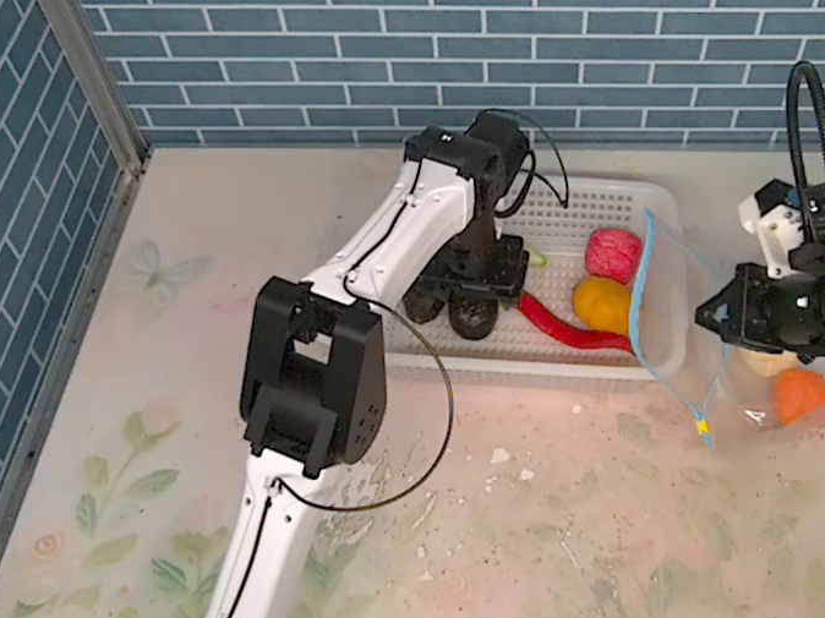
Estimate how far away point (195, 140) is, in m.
1.270
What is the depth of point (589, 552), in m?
0.887
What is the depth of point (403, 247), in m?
0.696
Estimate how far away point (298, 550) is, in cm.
67.0
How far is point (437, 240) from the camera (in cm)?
74.6
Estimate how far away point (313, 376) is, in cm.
66.8
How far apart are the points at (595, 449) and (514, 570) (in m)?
0.153
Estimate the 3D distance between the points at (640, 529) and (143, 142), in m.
0.857
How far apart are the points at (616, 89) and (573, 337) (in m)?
0.360
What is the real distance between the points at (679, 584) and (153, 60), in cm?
88.7
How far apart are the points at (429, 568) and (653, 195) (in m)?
0.476
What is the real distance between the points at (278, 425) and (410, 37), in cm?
60.9
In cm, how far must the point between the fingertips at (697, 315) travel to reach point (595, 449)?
21.1
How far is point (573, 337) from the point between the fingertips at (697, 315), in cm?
21.2
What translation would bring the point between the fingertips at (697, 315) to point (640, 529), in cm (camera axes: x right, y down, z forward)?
-4.5, 22.1, 6.4
